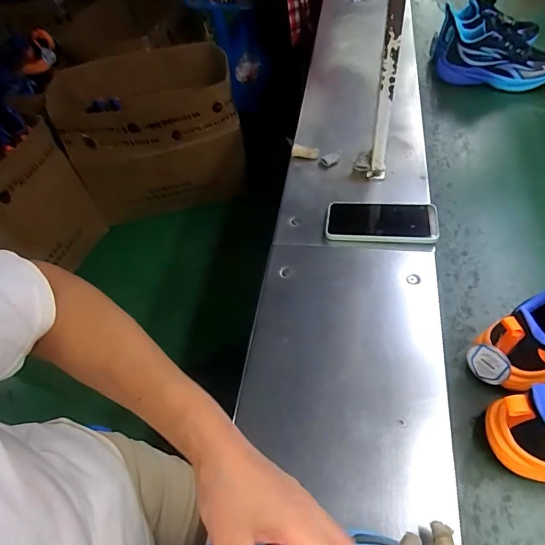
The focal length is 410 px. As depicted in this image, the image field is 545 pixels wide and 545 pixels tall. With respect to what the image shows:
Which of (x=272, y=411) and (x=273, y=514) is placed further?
(x=272, y=411)

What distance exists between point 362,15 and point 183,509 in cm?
123.9

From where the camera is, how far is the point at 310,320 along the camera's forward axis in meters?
0.531

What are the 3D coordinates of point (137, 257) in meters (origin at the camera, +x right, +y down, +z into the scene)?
(-0.469, -0.052, 1.428)

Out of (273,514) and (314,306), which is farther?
(314,306)

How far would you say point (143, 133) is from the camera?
1.415 m

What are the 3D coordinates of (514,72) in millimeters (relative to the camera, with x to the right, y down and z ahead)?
(484, -398, 828)

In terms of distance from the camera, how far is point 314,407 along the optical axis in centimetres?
46.0

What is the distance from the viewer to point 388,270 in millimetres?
568

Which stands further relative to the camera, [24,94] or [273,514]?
[24,94]

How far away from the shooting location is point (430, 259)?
58.1 centimetres

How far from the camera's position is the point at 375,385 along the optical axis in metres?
0.469

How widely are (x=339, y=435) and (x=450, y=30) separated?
0.834m

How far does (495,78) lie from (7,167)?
53.24 inches

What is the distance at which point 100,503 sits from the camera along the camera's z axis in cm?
36.9

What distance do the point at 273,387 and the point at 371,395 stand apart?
0.114m

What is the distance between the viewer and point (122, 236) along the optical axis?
154.0 centimetres

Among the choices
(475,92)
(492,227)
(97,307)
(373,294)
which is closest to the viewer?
(97,307)

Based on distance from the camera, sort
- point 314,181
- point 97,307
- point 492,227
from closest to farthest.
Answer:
point 97,307
point 492,227
point 314,181

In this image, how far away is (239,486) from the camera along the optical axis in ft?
0.839

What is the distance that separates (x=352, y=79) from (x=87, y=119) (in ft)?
3.067

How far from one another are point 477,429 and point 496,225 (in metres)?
0.327

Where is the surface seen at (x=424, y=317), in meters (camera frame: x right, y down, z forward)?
(0.198, 0.059, 0.526)
